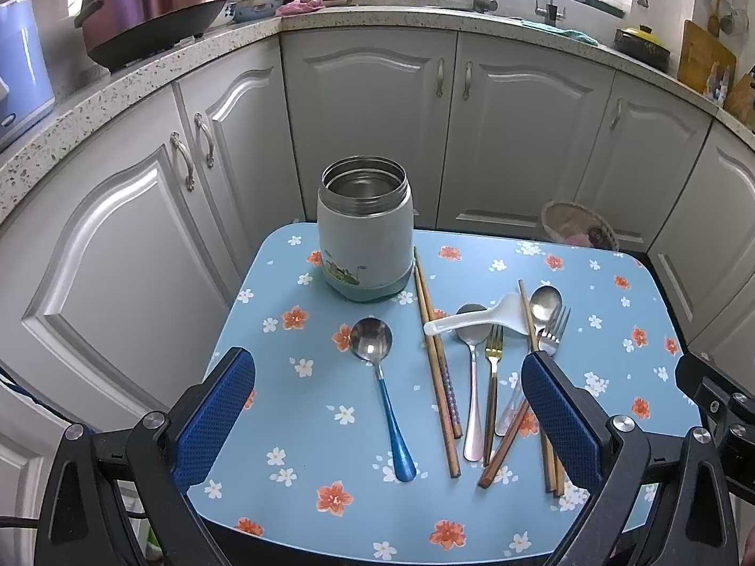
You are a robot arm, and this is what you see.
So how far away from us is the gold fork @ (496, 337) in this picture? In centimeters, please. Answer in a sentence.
Looking through the camera, the gold fork @ (496, 337) is about 32.1 centimeters away.

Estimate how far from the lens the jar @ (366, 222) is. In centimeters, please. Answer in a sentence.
The jar @ (366, 222) is at a depth of 28.7 centimeters.

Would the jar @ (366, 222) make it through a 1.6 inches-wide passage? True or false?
false

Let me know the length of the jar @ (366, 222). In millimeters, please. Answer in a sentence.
Along its longest axis, the jar @ (366, 222) measures 153 millimeters.

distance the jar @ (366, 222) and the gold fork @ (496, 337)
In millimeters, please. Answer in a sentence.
From the jar @ (366, 222) to the gold fork @ (496, 337) it is 176 millimeters.

